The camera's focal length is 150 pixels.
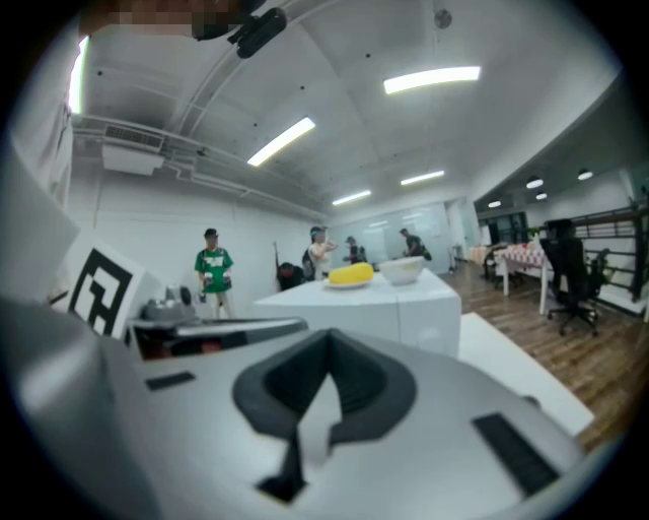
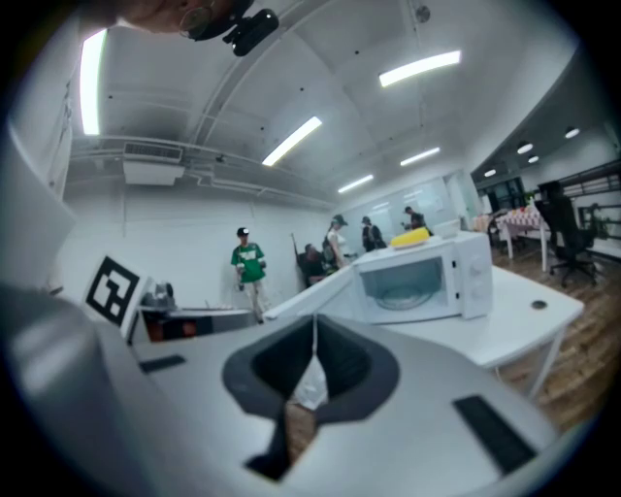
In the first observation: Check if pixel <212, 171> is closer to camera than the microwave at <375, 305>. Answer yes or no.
no
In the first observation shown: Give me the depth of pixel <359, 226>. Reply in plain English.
The depth is 5.41 metres.
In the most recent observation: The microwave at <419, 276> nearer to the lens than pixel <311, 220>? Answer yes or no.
yes
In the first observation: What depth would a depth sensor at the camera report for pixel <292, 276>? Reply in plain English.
Around 2.61 metres.
